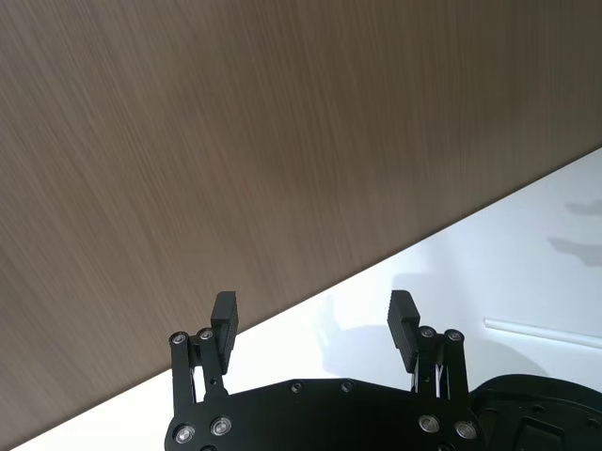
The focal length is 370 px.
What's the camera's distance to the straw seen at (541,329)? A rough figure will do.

Roughly 31cm.

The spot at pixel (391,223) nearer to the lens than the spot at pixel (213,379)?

Nope.

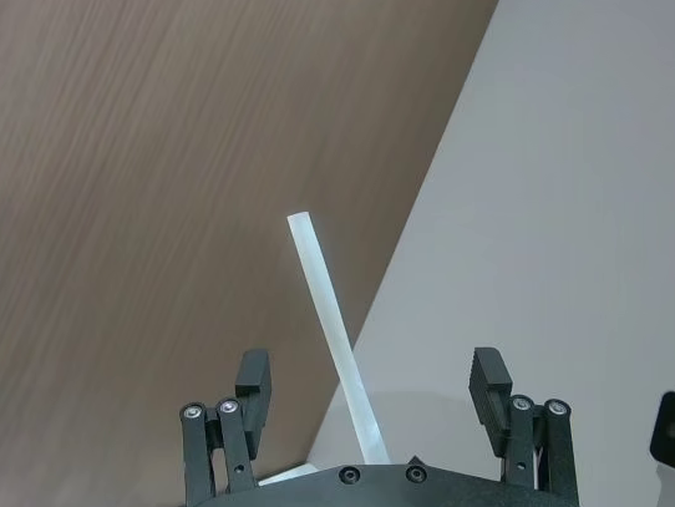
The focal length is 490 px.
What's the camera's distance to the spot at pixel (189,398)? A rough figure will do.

Roughly 55cm.

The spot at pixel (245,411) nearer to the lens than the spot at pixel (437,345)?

Yep.

